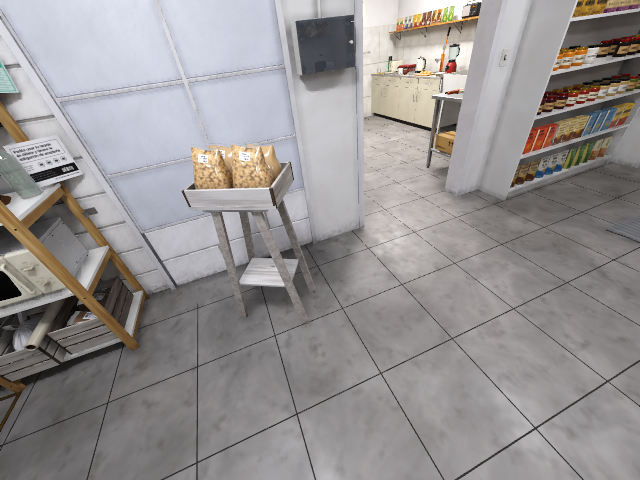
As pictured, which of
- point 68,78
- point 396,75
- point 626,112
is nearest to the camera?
point 68,78

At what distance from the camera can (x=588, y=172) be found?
106.79 inches

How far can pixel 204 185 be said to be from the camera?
3.659 ft

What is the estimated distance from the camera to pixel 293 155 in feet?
5.839

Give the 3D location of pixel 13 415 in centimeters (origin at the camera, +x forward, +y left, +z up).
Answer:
(134.1, 161.4, -92.4)

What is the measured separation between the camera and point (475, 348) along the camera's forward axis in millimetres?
1355

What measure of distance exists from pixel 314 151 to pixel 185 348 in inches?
60.25

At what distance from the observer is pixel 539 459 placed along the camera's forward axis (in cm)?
98.6

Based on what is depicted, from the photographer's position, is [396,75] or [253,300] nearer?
[253,300]

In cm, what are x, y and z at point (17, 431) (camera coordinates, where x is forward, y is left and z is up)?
(127.6, 151.5, -95.9)

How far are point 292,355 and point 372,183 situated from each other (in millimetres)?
2253

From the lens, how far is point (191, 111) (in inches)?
56.45

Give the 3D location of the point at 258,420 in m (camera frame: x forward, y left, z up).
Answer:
(1.198, 0.289, -0.849)

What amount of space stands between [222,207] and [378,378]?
1.126 m

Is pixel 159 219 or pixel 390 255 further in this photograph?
pixel 390 255

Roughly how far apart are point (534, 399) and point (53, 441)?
2.257 m

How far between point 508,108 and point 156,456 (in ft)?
10.803

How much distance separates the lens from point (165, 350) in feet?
5.094

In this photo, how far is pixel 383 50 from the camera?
527.3cm

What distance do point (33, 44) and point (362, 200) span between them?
78.95 inches

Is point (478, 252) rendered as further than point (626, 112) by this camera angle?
No

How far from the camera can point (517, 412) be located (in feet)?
3.651

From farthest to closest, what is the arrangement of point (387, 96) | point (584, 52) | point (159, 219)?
point (387, 96), point (584, 52), point (159, 219)
